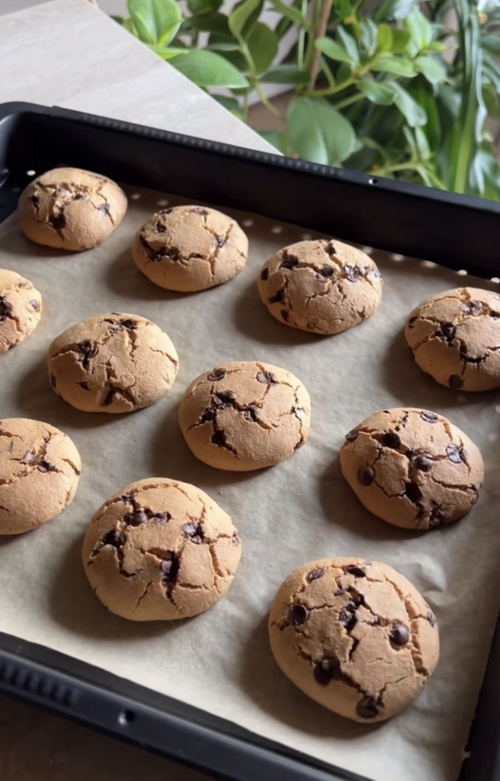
Query: In this photo, does the chocolate chip cookie near column 355, row 636 lie less than 0.3 metres from the point the shot was taken from? Format: JSON
Result: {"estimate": false}
Query: Quick one: the surface at column 291, row 309 or the surface at column 177, row 498, which is farther out from the camera? Format: JSON
Result: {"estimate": "surface at column 291, row 309"}
Query: What is the Euclidean distance between the chocolate chip cookie near column 355, row 636 and the surface at column 185, row 443 (m)? Format: JSON
Result: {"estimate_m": 0.148}
Query: how far is it the surface at column 467, row 467 to the surface at column 177, row 498
Measure in m. Format: JSON
Result: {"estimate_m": 0.142}
